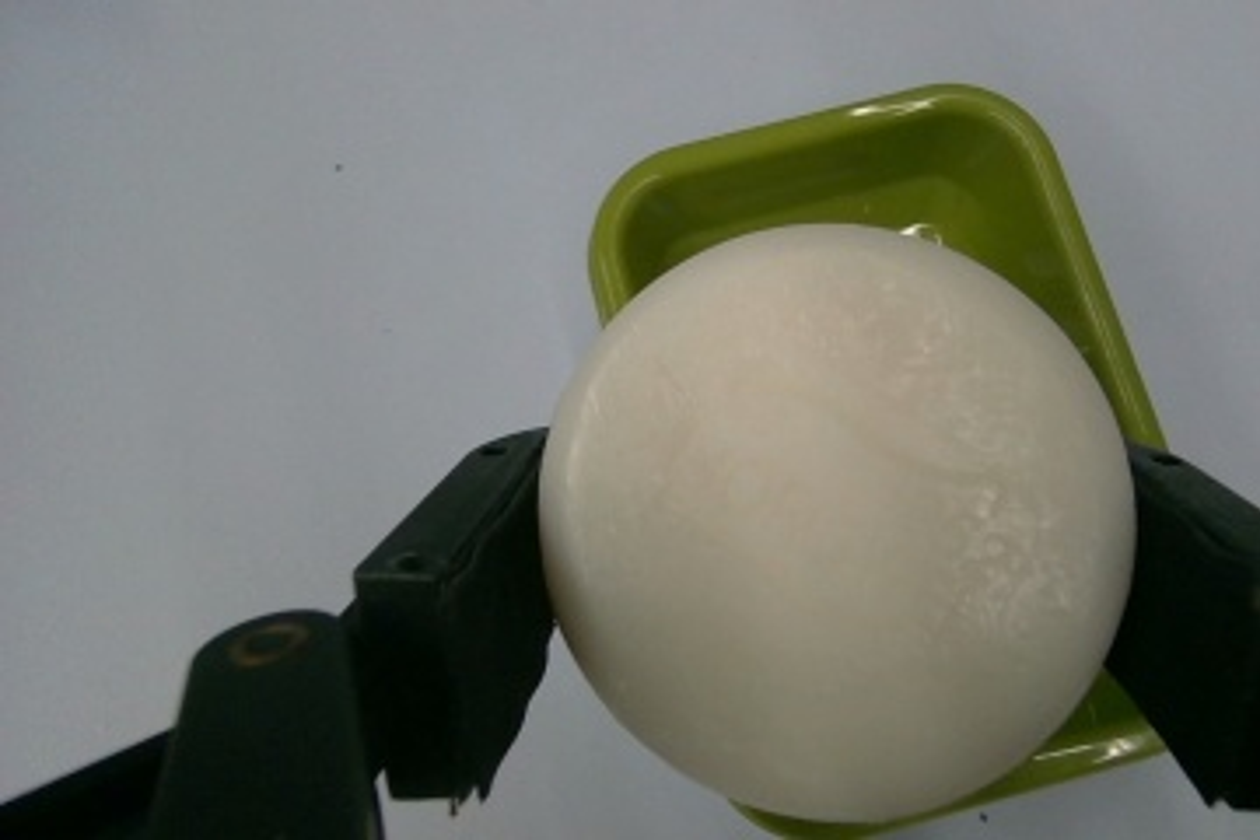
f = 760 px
The real width of the round off-white soap is roughly 5.9cm.
The picture puts the round off-white soap at a depth of 7.2cm.
The round off-white soap located at <838, 495> and the lime-green dish located at <925, 162> sit about 11.1cm from each other.
The picture puts the lime-green dish at a depth of 16.0cm.
